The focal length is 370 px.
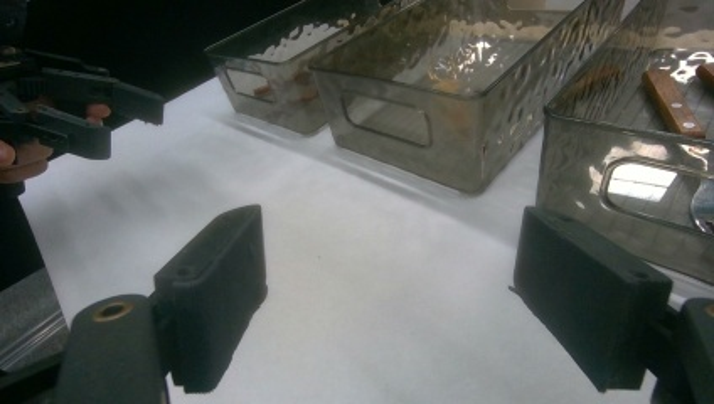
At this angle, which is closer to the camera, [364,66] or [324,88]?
[324,88]

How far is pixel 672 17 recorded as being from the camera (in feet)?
1.048

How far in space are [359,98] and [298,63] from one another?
3.20 inches

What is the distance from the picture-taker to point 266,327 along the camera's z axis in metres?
0.215

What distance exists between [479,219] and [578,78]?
0.320ft

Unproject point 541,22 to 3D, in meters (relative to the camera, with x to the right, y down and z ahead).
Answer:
(0.200, -0.195, 0.394)

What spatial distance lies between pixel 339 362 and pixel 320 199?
13.3 cm

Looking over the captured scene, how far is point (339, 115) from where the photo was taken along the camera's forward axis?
12.01 inches

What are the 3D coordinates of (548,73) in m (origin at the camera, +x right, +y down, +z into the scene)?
(0.137, -0.092, 0.259)

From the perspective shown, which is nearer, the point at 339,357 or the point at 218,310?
the point at 218,310

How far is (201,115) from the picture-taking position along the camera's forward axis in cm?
46.3

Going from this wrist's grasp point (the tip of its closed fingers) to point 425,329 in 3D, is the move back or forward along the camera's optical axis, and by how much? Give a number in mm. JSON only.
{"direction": "forward", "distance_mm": 80}

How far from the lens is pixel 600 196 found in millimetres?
183

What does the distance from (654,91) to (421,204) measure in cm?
19.8

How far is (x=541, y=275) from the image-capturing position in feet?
0.282

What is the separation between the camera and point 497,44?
1.376 feet

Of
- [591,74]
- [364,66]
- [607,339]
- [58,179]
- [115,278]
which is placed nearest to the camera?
[607,339]

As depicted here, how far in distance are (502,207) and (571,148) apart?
0.231ft

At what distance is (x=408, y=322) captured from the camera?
0.648 feet

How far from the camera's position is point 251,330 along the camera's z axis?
21.5 centimetres

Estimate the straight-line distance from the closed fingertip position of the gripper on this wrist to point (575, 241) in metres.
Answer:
0.052

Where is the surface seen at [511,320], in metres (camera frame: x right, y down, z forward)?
(0.079, 0.060, 0.185)

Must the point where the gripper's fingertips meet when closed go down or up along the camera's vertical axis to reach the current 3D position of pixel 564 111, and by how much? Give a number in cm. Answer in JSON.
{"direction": "up", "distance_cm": 5.6}

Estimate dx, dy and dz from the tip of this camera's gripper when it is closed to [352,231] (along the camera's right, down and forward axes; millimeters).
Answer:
(-11, 14, 144)

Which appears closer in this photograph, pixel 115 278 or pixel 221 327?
pixel 221 327

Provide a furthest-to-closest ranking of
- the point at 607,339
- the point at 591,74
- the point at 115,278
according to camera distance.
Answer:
the point at 115,278 > the point at 591,74 > the point at 607,339
